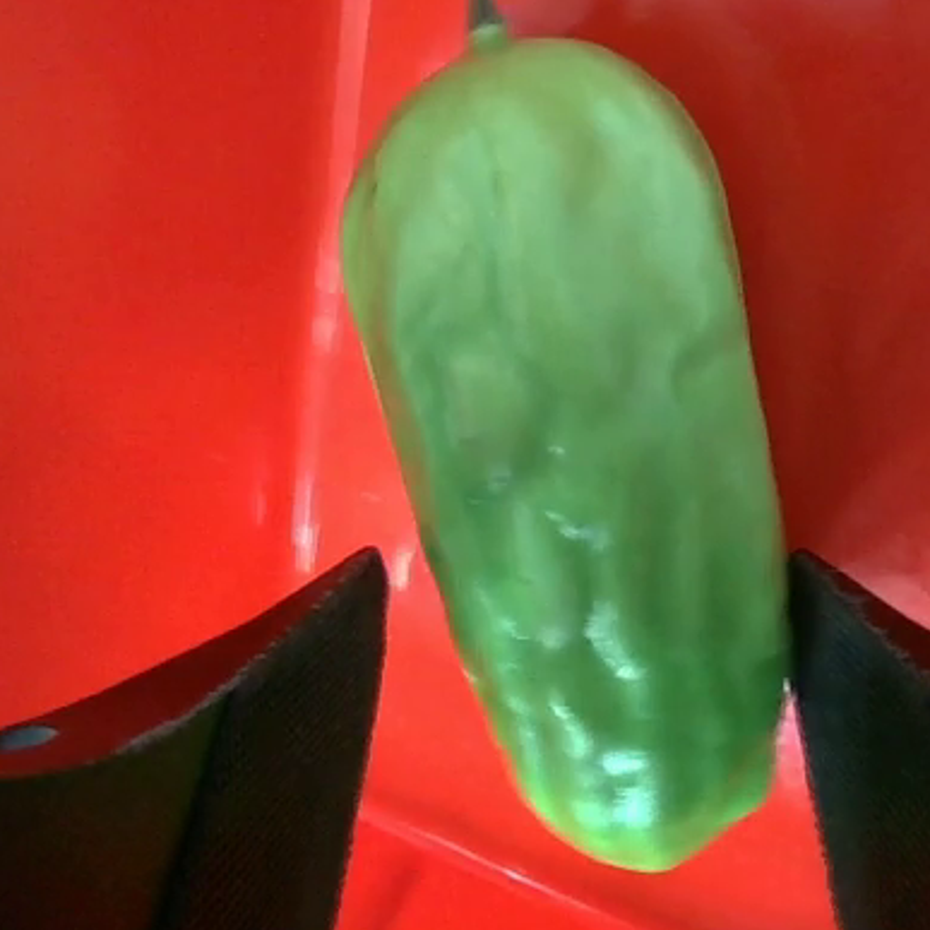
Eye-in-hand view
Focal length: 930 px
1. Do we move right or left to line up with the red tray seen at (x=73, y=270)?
left
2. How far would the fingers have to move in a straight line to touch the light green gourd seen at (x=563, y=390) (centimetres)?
5.0
